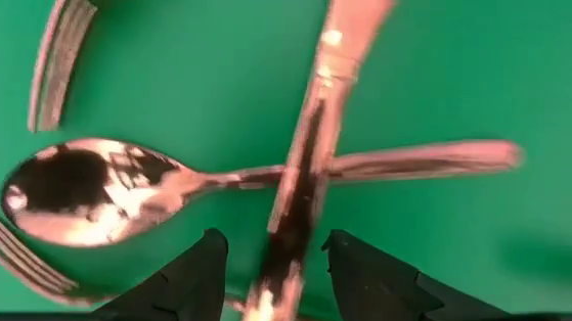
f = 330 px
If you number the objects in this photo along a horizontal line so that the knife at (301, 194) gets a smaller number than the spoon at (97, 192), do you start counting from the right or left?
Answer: right
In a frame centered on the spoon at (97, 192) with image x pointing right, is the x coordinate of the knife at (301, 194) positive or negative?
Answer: positive
